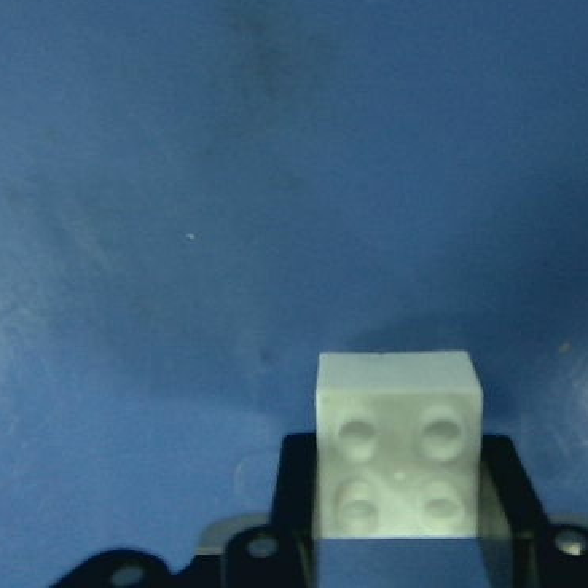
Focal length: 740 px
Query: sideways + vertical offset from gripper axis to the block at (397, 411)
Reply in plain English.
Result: Along its own axes, the gripper should go toward the block at (397, 411) by 3mm to the left and 20mm up.
